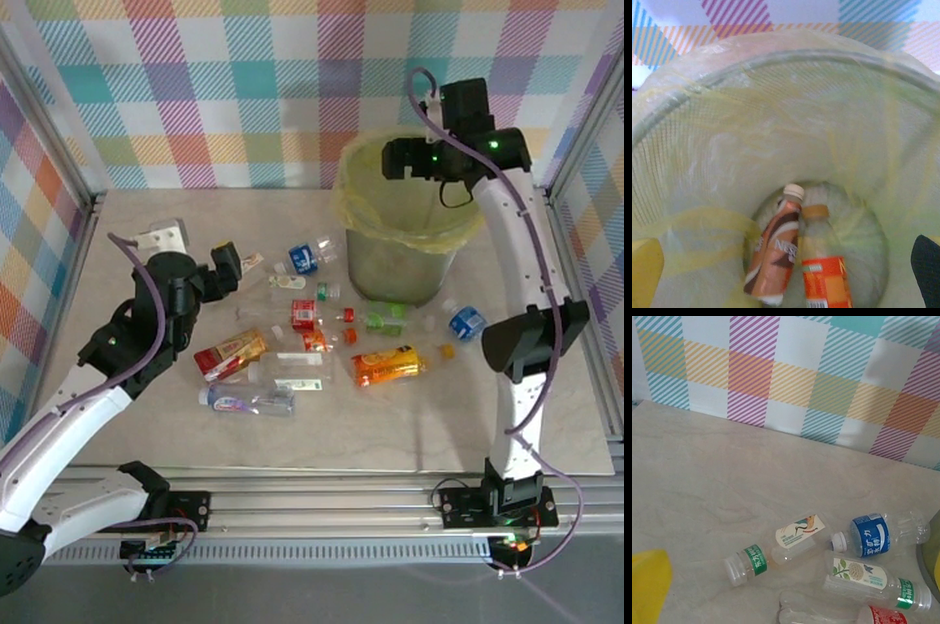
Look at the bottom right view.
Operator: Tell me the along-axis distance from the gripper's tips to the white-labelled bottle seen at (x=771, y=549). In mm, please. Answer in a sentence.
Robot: In the gripper's forward direction, the gap from the tips to the white-labelled bottle seen at (x=771, y=549) measures 209 mm.
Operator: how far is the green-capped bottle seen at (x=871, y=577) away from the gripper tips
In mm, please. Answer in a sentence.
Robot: From the end effector fingertips to the green-capped bottle seen at (x=871, y=577) it is 310 mm.
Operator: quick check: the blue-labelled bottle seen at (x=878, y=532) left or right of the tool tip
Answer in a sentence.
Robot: Relative to the gripper, the blue-labelled bottle seen at (x=878, y=532) is on the right.
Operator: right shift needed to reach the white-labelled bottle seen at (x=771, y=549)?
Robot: No
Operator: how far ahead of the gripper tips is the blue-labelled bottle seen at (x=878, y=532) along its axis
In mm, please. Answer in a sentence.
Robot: For the fingertips to be even with the blue-labelled bottle seen at (x=878, y=532), the arm must advance 256 mm.
